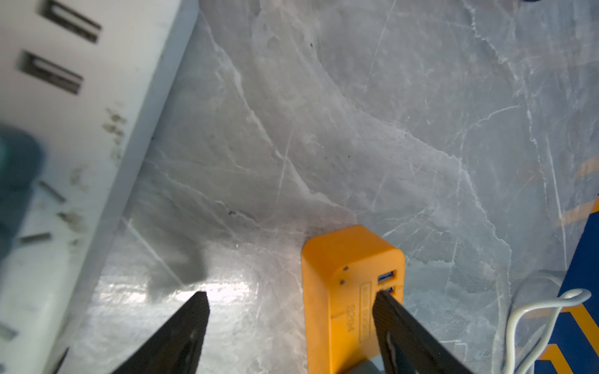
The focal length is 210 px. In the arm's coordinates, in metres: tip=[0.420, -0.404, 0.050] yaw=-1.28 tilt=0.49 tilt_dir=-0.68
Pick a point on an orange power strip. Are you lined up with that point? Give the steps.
Orange power strip: at (327, 291)
Spot straight below the gripper: (273, 268)
Offset right in the picture ≈ 0.015 m
Offset up in the picture ≈ 0.002 m
Picture right, in the arm's axes = (cos(yaw), sin(yaw)) = (cos(-1.28), sin(-1.28)) = (0.287, -0.958)
Picture up, in the arm's axes = (-sin(yaw), cos(yaw)) = (0.958, 0.287)
Move = offset right · picture right + offset up · picture up = 0.015 · (0.287, -0.958) + 0.002 · (0.958, 0.287) = (0.006, -0.014) m
Target = tip + move = (0.420, -0.404) + (0.006, -0.014) = (0.426, -0.418) m
Distance to move = √(0.006² + (-0.014)²) = 0.015 m
Lined up (within 0.02 m)? 0.015 < 0.02, so yes
